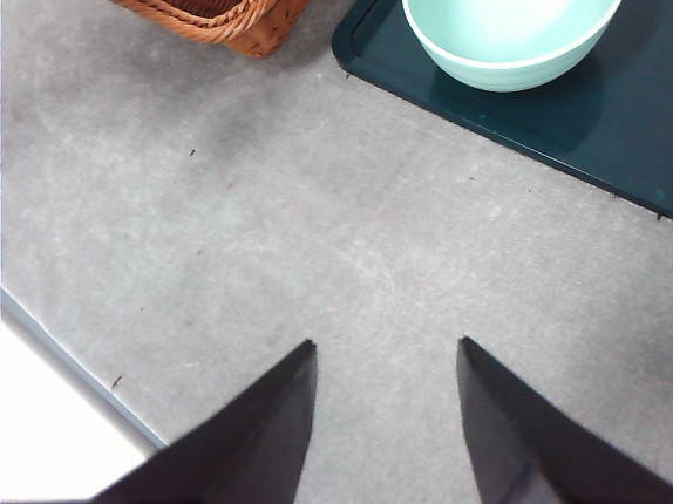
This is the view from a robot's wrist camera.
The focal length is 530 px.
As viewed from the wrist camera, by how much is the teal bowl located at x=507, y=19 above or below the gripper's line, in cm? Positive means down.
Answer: -7
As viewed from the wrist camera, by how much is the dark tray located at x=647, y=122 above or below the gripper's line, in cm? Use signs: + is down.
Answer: -2
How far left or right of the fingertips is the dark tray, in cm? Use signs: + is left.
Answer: -15
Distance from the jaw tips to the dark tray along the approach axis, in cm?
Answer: 20
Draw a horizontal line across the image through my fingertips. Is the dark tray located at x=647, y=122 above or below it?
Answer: above
